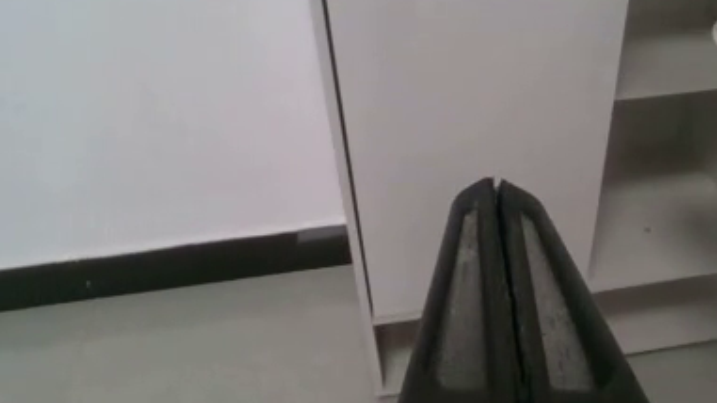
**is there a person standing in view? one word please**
no

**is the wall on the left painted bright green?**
no, the wall is white

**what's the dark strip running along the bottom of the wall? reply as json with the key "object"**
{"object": "baseboard"}

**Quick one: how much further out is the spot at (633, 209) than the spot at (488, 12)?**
10.2 inches

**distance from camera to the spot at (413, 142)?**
19.5 inches

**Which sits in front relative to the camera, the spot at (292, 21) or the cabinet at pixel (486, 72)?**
the cabinet at pixel (486, 72)

